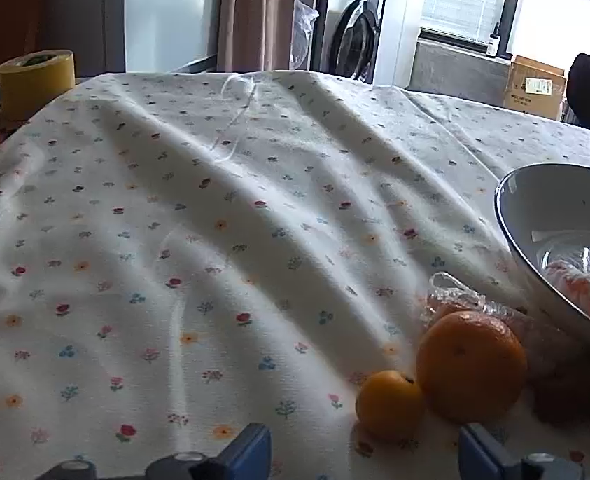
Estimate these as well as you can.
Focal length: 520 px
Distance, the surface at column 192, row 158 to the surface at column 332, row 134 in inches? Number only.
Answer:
4.9
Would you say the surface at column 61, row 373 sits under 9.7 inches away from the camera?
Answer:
yes
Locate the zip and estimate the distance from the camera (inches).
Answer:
not visible
